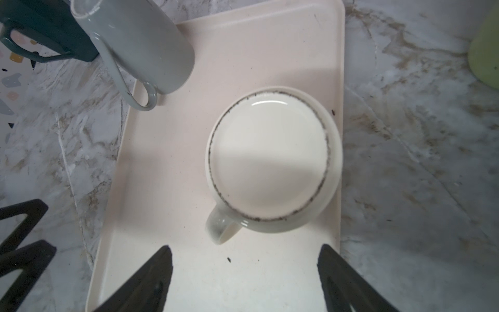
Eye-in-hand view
Prompt: How far must you still advance to be level with the white mug (cm)? Answer in JSON.
Response: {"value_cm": 2.3}

Prompt: Estimate how far the white mug sits to the left or right of the gripper tips. Measure in cm. Answer in JSON. Positive means right.
Response: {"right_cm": 1.4}

Prompt: In this camera frame, is the white mug above or below where the gripper is pointing, i.e. should it move up or down? Answer in JSON.
Response: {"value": "up"}

